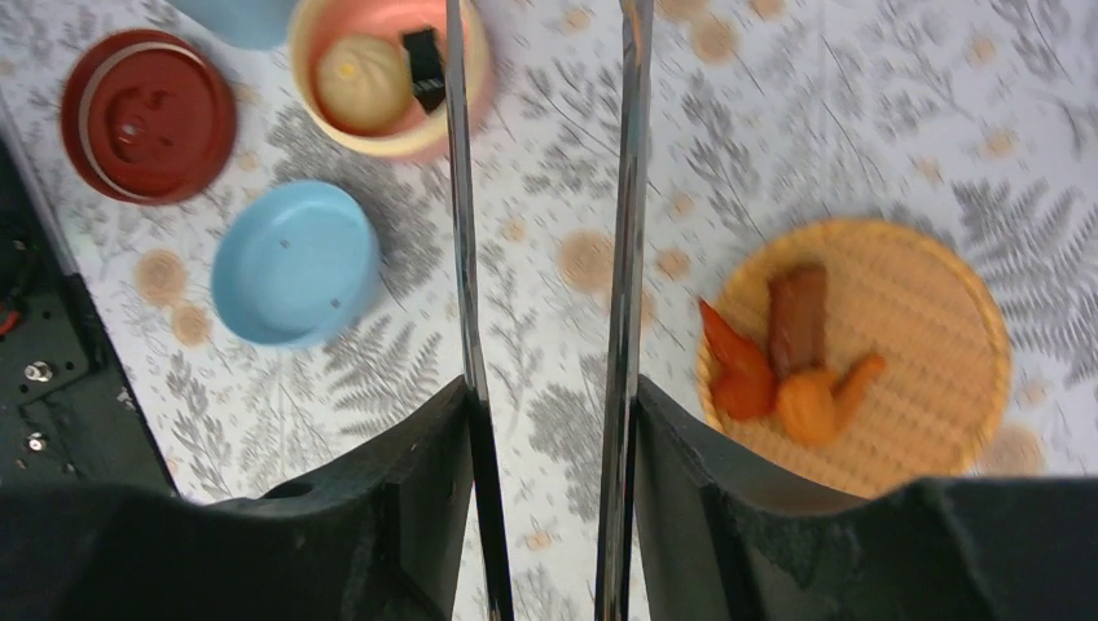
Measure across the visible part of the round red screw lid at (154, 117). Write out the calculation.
True size ≈ 12.2 cm
Edges: (61, 117), (235, 117)
Size in pixels = 235 − 61 = 174 px
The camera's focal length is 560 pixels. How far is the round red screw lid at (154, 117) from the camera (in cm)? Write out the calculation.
Distance = focal length × true size ÷ size in pixels = 560 × 12.2 ÷ 174 = 39.3 cm
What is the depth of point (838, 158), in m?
0.348
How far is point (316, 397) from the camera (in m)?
0.387
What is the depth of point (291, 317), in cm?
36.9
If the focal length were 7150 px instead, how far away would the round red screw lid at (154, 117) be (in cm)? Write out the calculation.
Distance = focal length × true size ÷ size in pixels = 7150 × 12.2 ÷ 174 = 501.3 cm
